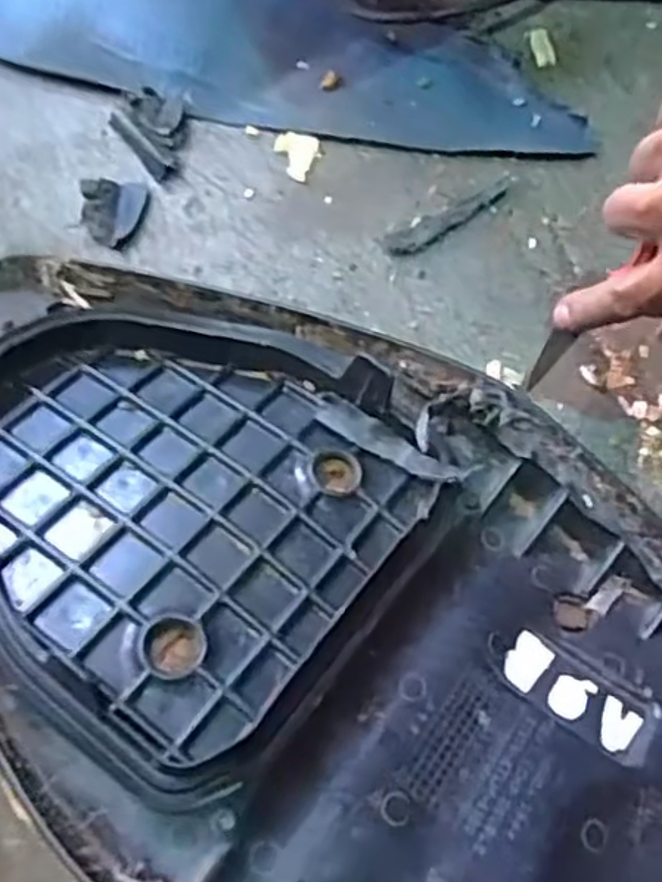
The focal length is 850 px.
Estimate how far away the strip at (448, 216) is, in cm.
53.5
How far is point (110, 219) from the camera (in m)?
0.521
